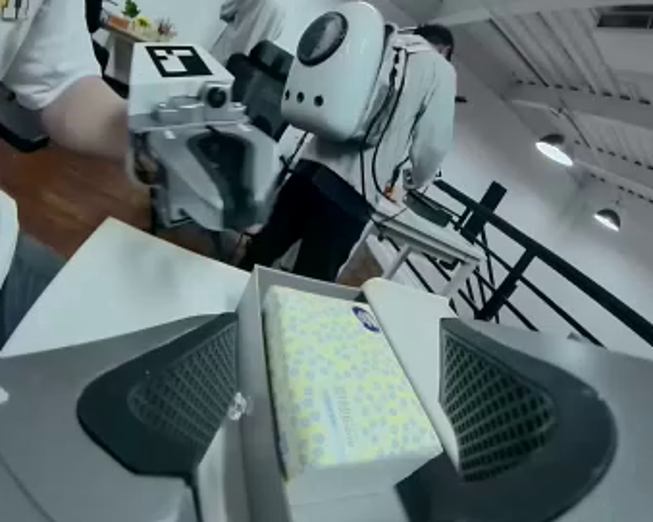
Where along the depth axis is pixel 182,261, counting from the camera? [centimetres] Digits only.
29.7

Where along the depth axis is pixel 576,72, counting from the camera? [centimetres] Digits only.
222.0

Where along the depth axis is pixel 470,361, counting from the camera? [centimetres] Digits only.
8.2

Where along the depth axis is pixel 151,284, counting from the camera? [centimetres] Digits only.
25.7

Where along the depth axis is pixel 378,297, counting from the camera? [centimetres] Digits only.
31.7

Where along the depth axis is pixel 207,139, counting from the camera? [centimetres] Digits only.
20.3

